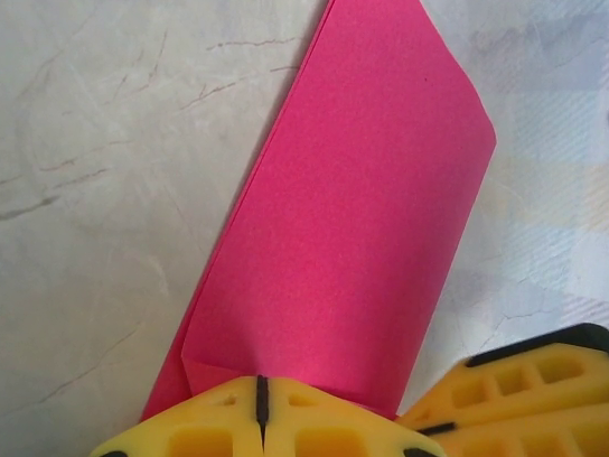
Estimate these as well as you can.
how much left or right till im lined up with the pink paper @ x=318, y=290
A rough figure will do.
Right by 13 mm
In the tool frame, what's the up-or-down component of the offset to the pink paper from the tool axis? A rough figure will do.
Up by 16 mm
How far is the pink paper beyond where the jaws currently end, along the gripper axis? A rough figure will do.
19 mm
